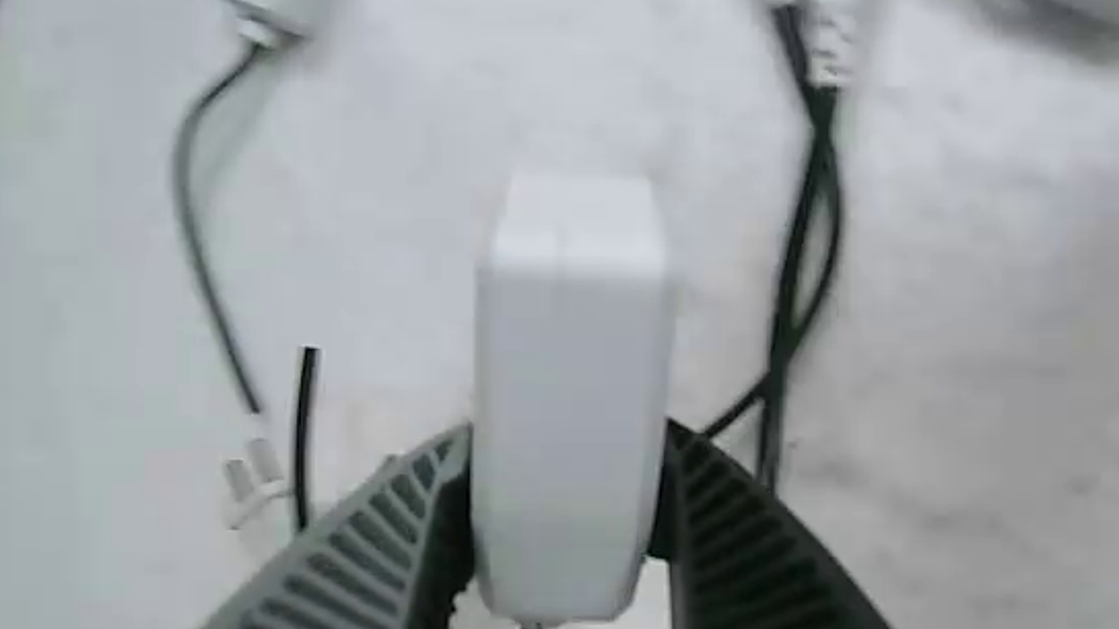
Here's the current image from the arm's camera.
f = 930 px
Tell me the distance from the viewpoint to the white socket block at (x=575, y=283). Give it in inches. Approximately 3.9 inches
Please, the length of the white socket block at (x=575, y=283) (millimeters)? Approximately 55 millimeters
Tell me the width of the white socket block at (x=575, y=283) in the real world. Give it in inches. Approximately 0.8 inches
